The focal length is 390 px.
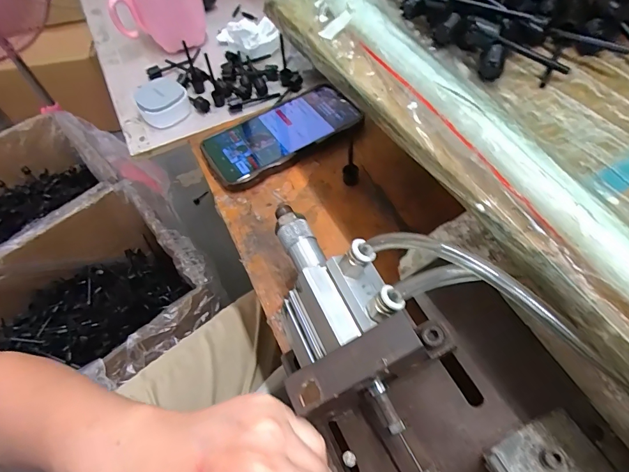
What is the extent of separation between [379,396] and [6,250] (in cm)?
74.5

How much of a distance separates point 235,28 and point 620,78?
414 mm

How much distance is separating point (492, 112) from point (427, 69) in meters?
0.048

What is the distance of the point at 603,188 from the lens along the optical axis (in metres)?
0.191

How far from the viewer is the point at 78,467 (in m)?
0.195

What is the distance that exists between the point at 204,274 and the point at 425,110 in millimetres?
494

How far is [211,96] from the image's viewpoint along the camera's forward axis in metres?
0.456

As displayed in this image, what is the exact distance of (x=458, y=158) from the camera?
0.207 meters

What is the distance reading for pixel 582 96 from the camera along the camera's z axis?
23.1 centimetres

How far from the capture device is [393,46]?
24.6cm

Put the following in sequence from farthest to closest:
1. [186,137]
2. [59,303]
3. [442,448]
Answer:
1. [59,303]
2. [186,137]
3. [442,448]

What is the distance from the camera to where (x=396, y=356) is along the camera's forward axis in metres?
0.187

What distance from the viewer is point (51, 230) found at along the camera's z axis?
28.08 inches

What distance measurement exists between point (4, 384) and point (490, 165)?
1.065 ft

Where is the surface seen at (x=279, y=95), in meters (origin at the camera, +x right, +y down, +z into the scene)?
(-0.041, -0.165, 0.461)

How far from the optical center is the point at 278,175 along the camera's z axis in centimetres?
39.2

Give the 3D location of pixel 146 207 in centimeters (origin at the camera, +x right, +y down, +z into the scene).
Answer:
(-31.1, -5.3, 72.2)

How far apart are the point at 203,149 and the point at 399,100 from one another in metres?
0.237

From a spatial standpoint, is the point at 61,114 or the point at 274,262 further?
the point at 61,114

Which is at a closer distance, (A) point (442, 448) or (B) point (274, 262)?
(A) point (442, 448)

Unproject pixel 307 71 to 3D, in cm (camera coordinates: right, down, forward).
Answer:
(-0.9, -20.0, 47.9)

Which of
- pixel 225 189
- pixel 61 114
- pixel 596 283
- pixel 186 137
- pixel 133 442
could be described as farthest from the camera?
pixel 61 114
